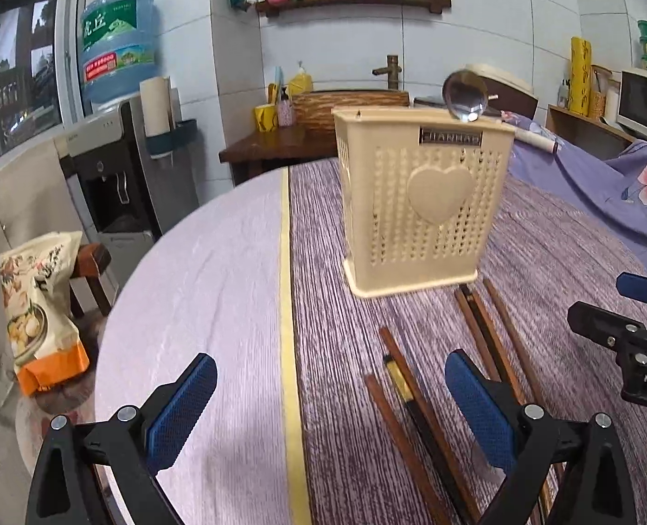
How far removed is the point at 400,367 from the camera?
0.186 m

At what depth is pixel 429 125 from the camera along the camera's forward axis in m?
0.164

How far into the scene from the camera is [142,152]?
65.0 cm

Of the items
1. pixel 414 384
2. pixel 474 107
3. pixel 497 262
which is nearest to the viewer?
pixel 414 384

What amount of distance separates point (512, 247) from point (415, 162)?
8.48 inches

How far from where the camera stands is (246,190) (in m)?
0.481

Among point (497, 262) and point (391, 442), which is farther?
point (497, 262)

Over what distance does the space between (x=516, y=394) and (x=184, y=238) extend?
413 millimetres

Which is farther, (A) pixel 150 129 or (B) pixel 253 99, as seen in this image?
(B) pixel 253 99

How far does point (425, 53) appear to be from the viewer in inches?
34.12

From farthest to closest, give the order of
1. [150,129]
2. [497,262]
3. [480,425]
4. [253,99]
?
[253,99], [150,129], [497,262], [480,425]

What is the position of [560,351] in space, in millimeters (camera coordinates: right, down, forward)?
(206, 76, 174)

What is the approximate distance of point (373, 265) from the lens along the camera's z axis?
0.768 feet

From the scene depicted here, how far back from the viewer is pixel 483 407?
0.234 feet

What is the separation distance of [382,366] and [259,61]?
48.56 inches

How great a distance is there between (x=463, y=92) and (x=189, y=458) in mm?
356

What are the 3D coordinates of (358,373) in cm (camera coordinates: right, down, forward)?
(2.5, 7.9, 19.0)

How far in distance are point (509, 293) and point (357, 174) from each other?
192 millimetres

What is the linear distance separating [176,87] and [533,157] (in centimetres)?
113.2

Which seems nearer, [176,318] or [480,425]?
[480,425]

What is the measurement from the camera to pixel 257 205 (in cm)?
41.9

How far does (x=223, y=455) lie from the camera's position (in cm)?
14.2

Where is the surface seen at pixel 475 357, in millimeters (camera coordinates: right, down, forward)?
(117, 73, 189)
